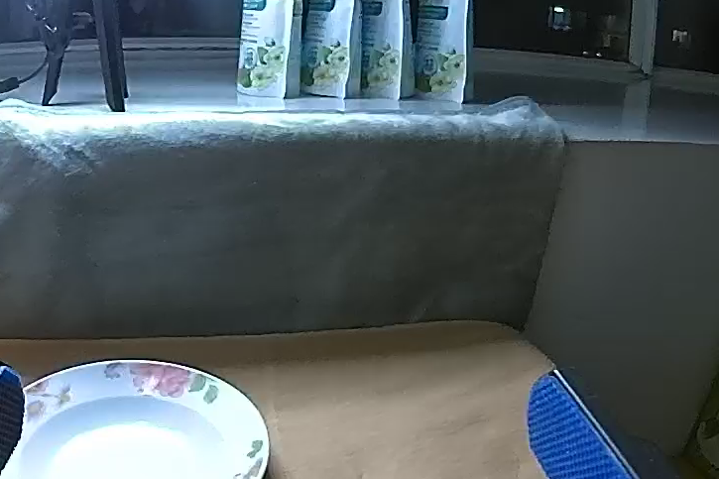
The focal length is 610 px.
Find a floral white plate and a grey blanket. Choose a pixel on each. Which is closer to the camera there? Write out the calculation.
Floral white plate: at (137, 457), depth ≈ 36.1 cm
Grey blanket: at (10, 219), depth ≈ 41.9 cm
Depths: 36.1 < 41.9
Closer to the camera: floral white plate
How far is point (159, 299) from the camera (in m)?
0.461
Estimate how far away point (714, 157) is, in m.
0.495
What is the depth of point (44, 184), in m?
0.418
